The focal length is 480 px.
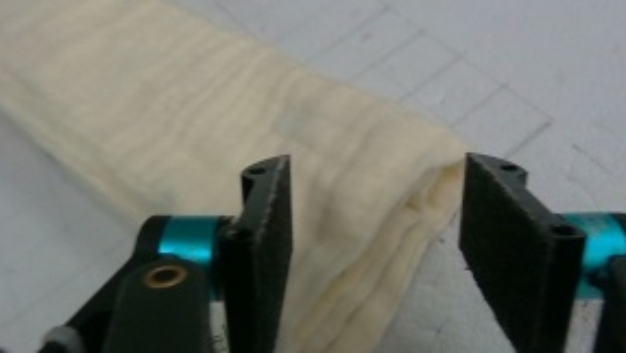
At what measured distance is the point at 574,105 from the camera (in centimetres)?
14.5

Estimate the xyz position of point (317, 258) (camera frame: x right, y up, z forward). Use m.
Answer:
(0.001, -0.018, 0.106)

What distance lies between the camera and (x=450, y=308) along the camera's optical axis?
0.400 feet

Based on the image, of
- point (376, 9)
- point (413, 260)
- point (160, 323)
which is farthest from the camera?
point (376, 9)

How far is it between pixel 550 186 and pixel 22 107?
0.575 feet

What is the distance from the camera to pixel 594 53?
6.07 inches

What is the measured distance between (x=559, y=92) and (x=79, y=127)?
154mm

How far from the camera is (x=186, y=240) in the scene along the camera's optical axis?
0.257 feet

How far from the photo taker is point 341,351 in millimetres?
121

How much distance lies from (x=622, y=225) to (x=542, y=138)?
2.88 inches

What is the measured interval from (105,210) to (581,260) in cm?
14.6

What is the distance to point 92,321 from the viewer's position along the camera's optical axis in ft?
0.224

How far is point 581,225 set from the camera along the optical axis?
0.246 feet

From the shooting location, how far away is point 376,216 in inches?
4.04

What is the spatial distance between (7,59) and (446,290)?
17.7cm

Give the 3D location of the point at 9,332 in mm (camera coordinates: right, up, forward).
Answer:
(-92, -47, 146)

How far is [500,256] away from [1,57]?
191 millimetres

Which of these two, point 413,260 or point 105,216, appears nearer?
point 413,260

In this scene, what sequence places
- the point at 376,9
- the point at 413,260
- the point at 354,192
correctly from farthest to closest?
1. the point at 376,9
2. the point at 413,260
3. the point at 354,192

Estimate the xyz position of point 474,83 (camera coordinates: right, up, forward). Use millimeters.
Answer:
(55, 31, 158)

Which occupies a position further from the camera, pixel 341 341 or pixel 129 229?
pixel 129 229

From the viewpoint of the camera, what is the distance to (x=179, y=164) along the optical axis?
12.5 cm

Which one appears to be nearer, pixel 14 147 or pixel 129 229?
pixel 129 229
